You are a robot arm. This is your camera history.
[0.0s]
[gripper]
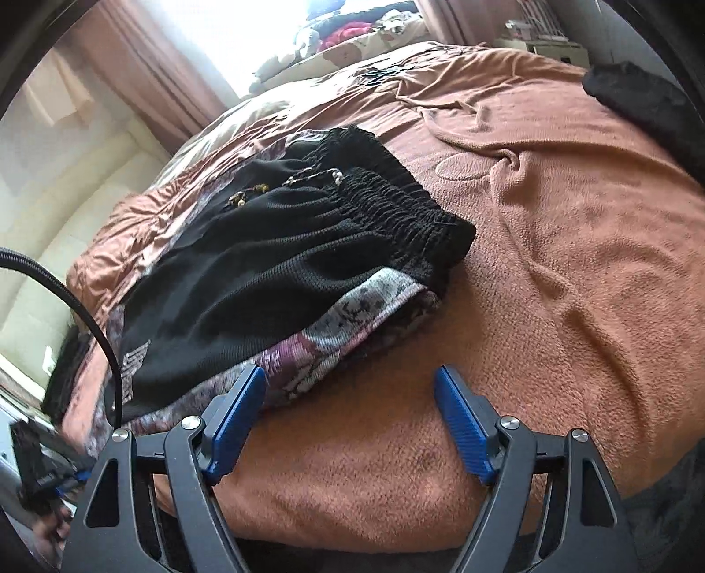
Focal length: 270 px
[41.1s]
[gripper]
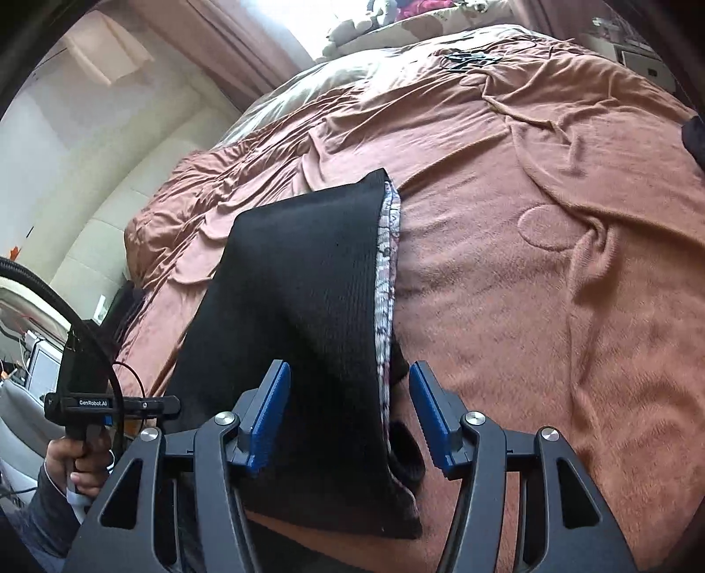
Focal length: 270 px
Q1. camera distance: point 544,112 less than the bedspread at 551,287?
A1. No

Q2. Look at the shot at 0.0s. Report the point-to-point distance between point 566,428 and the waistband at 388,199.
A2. About 0.158 metres apart.

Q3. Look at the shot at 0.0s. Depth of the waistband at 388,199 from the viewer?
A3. Maybe 0.163 metres.

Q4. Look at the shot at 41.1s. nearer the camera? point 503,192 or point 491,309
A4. Point 491,309 is closer to the camera.

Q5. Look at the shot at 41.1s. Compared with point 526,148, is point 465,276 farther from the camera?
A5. No

